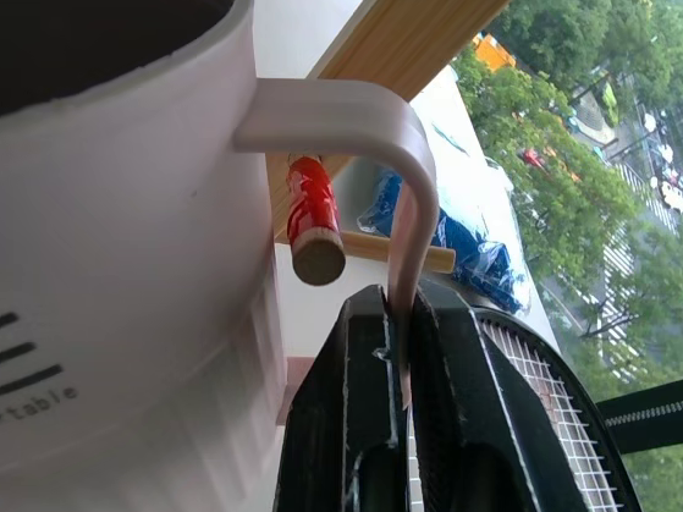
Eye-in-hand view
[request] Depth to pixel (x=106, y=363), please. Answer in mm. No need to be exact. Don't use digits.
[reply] Seventy-one millimetres
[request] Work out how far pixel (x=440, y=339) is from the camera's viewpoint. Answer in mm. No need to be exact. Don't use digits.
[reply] Seventy-two millimetres
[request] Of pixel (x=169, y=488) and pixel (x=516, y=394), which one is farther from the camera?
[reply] Pixel (x=169, y=488)
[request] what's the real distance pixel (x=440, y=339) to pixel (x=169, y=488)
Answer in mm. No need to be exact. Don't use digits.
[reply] Sixty-five millimetres
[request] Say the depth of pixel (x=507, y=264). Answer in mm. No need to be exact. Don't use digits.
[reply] Four hundred thirteen millimetres
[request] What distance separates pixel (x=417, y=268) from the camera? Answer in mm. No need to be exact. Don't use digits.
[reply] Eighty-one millimetres
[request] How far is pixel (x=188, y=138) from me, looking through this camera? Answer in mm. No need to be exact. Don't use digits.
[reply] Sixty-one millimetres
